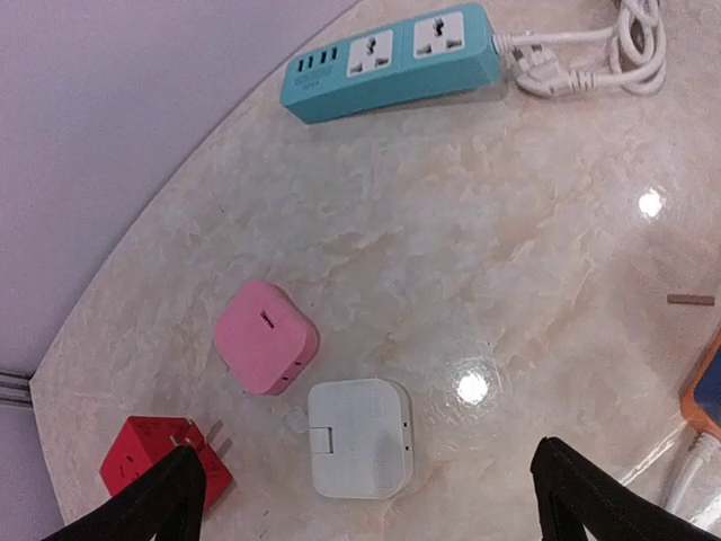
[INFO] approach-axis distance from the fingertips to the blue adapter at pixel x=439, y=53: 18.6 centimetres
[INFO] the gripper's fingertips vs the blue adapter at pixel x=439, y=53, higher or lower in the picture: lower
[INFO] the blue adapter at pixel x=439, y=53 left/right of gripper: right
